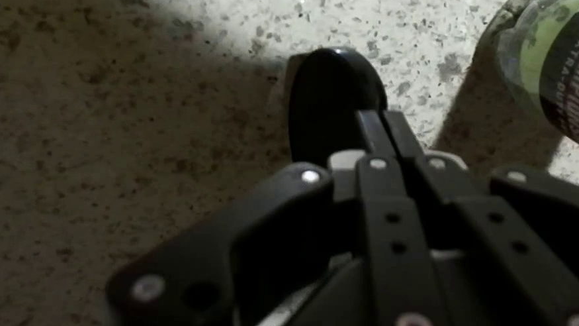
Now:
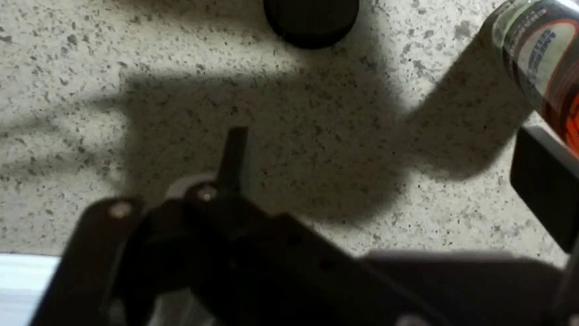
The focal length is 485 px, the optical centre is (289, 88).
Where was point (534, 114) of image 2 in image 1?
[564, 143]
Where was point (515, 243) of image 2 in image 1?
hidden
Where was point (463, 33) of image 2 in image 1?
[451, 71]
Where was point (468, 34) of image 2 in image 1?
[457, 70]
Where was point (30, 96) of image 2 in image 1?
out of view
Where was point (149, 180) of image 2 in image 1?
out of view
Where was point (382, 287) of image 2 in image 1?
on the gripper
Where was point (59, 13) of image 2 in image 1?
out of view
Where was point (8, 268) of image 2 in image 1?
out of view
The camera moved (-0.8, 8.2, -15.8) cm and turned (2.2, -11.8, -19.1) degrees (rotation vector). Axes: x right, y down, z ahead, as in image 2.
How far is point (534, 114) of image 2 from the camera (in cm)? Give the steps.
In image 1: (564, 143)
Lens distortion: small
With the camera's turn undone = (564, 143) rotated by (-2.2, 11.8, 19.1) degrees = (673, 291)
Disparity in y = 291 - 114 = 177 px
Pixels from centre = 291 - 88 = 203 px
Depth = (focal length * move down - pixels from centre * move ahead) / disparity = (485 * 8.2 - 203 * (-15.8)) / 177 = (3977 - (-3207.4)) / 177 = 7184.4 / 177 = 40.6 cm
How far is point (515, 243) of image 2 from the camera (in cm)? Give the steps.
In image 1: hidden, so can't triangulate
Depth by eye: about 45.7 cm
